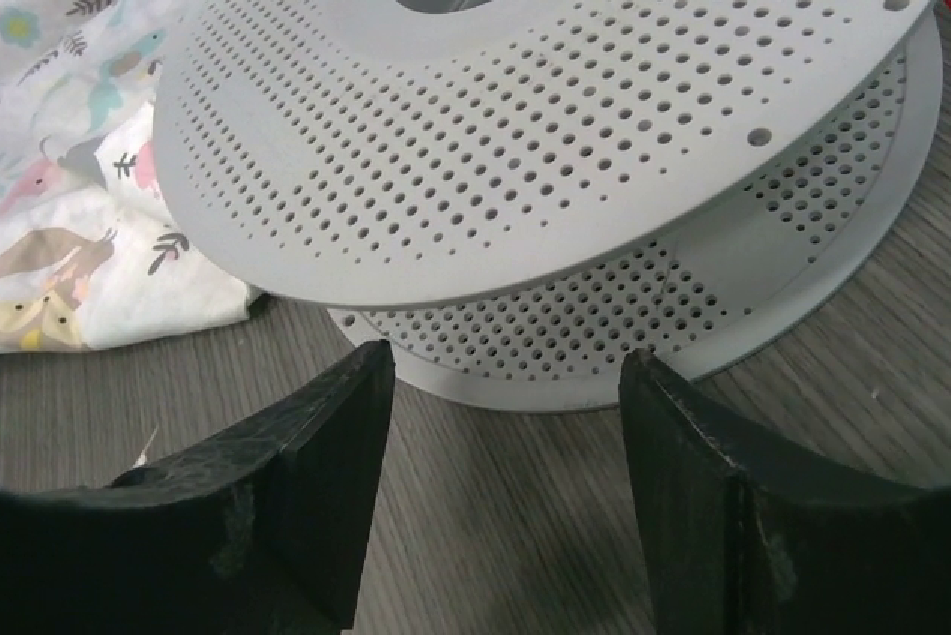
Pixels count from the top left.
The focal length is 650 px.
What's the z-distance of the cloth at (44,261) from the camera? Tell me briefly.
Its depth is about 9.7 inches.
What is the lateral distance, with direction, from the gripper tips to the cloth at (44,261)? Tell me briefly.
Should be 7.0 inches to the left.
